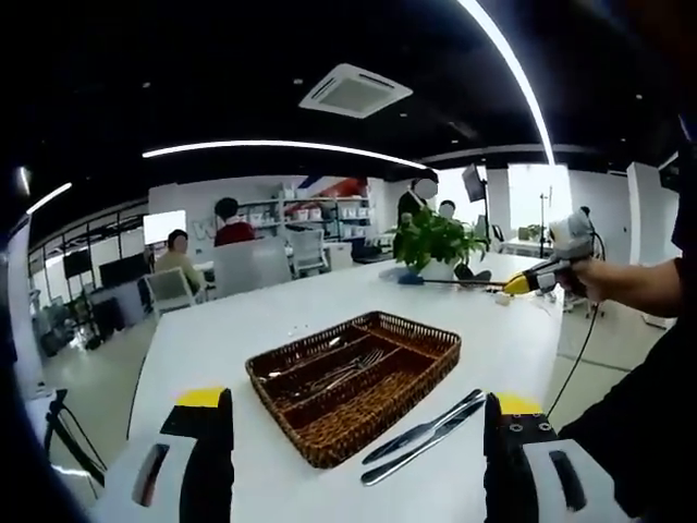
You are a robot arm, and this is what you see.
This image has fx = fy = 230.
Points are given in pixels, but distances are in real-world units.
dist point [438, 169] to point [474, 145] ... 128.7 cm
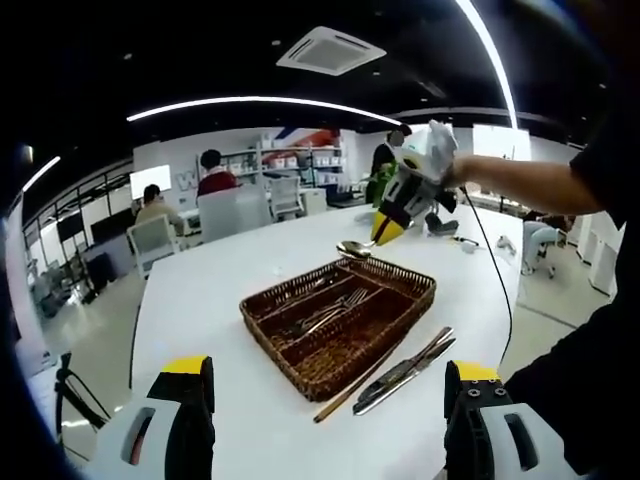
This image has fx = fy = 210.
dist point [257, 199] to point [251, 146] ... 412.8 cm
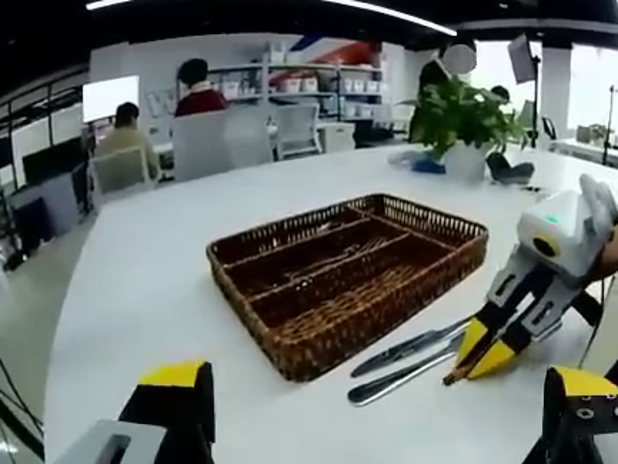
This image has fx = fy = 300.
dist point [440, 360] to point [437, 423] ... 7.4 cm
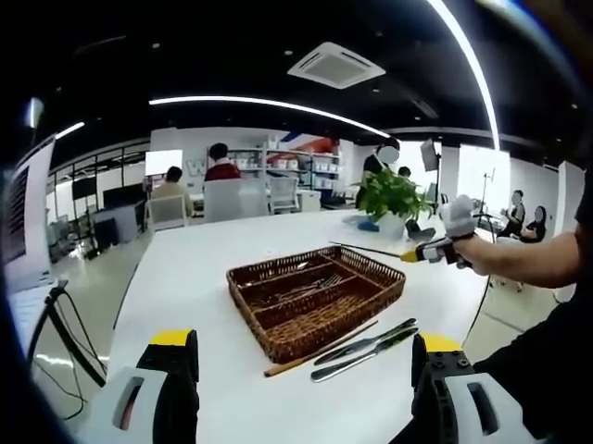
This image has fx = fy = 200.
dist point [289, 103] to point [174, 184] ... 264.3 cm
